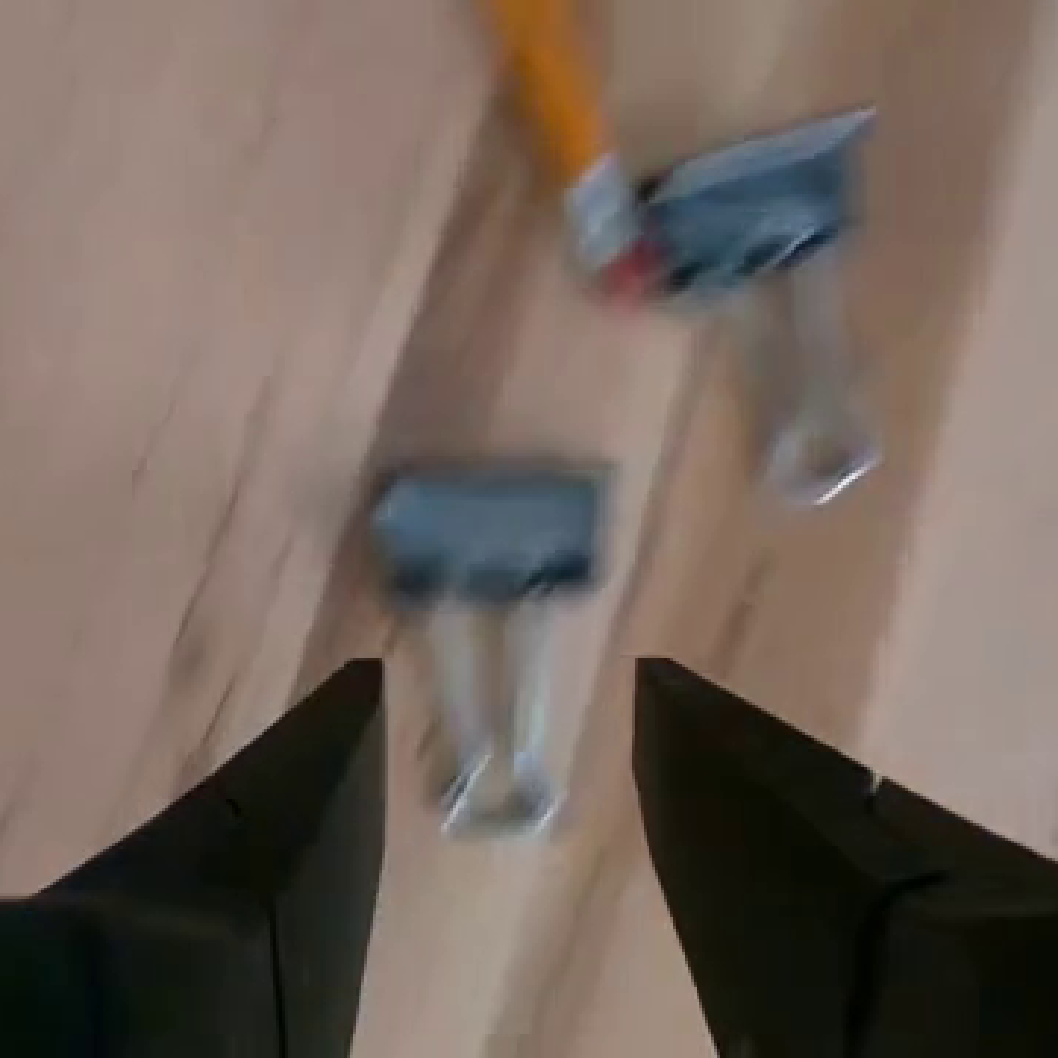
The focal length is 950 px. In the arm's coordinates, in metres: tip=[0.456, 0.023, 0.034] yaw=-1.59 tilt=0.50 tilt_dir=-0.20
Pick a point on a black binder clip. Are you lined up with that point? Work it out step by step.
Black binder clip: pixel (486, 542)
Spot straight below the gripper: (479, 684)
Gap right in the image ≈ 0.001 m
Gap up in the image ≈ 0.021 m
Image right, in the arm's axes = (cos(yaw), sin(yaw)) = (cos(-1.59), sin(-1.59)) = (-0.019, -1.000)
Image up, in the arm's axes = (-sin(yaw), cos(yaw)) = (1.000, -0.019)
Move = gap right × image right + gap up × image up = 0.001 × (-0.019, -1.000) + 0.021 × (1.000, -0.019) = (0.021, -0.001) m
New position = tip + move = (0.456, 0.023) + (0.021, -0.001) = (0.477, 0.022) m
Length of the move = √(0.021² + (-0.001)²) = 0.021 m
Lined up (within 0.02 m)? 0.021 ≥ 0.02, so no
